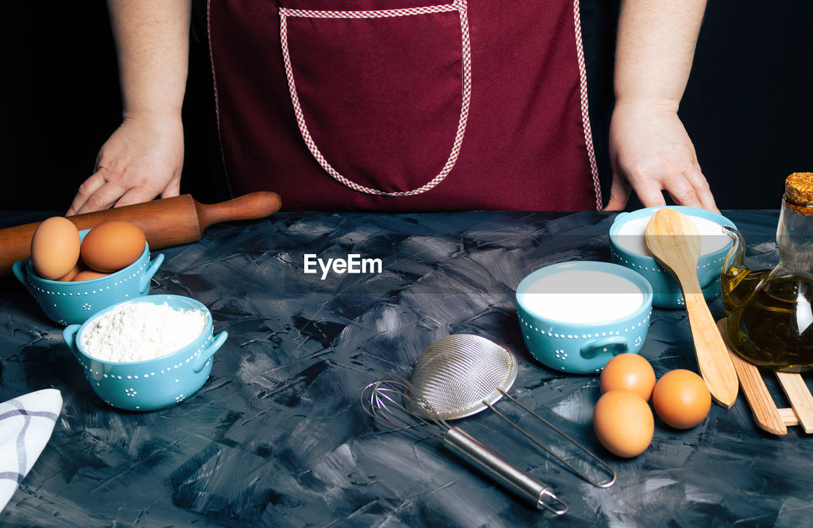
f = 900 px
the bowl of milk at (583, 313) width estimate: 0.12 meters.
the bowl of flour at (145, 351)_width: 0.13 meters.
the wooden utensil at (684, 266) distance from the metal sieve at (476, 389): 0.24 meters.
